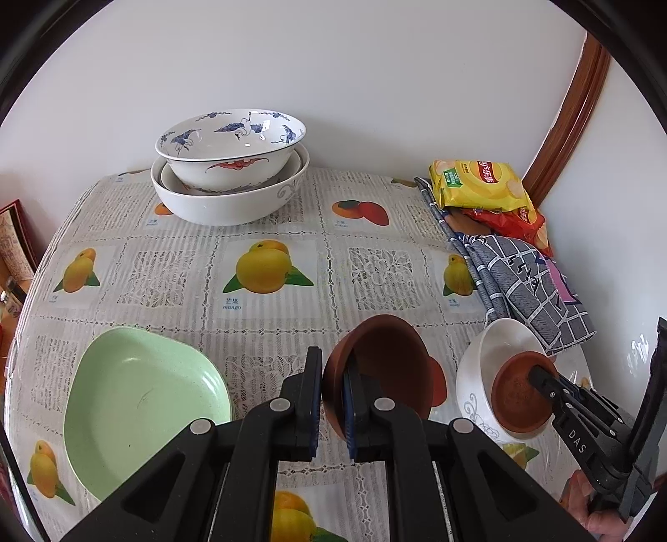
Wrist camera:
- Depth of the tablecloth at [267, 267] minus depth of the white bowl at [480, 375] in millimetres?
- 89 millimeters
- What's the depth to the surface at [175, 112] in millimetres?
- 275 millimeters
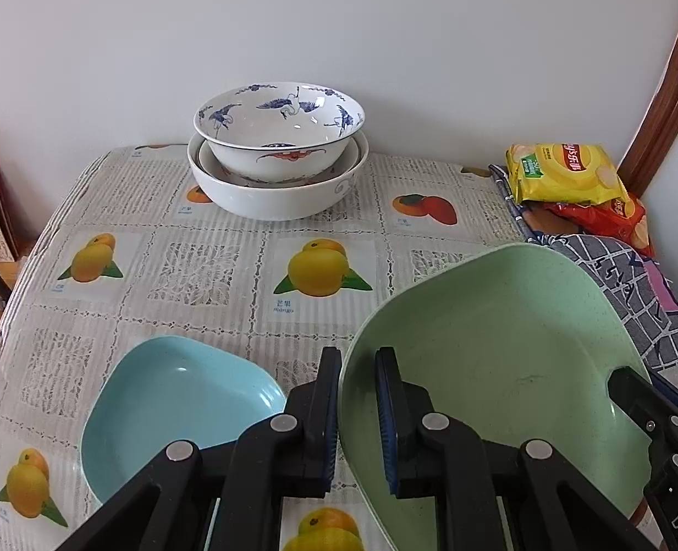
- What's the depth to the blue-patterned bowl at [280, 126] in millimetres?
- 398 millimeters
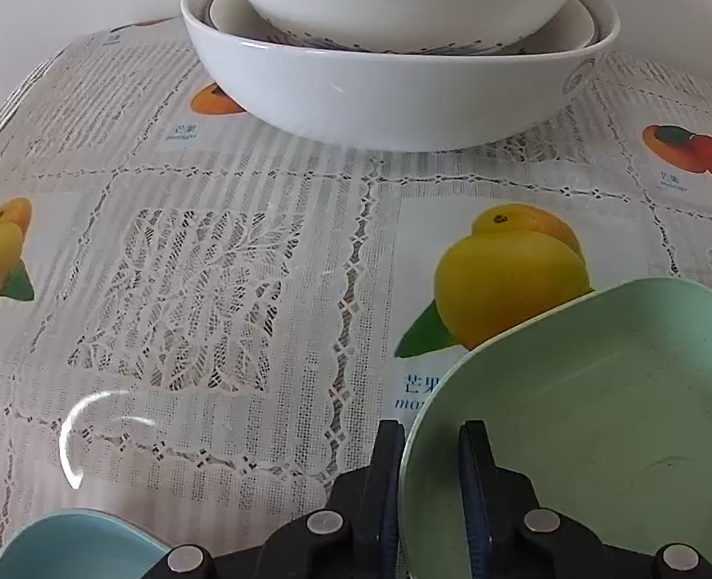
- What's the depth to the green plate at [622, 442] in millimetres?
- 123 millimeters
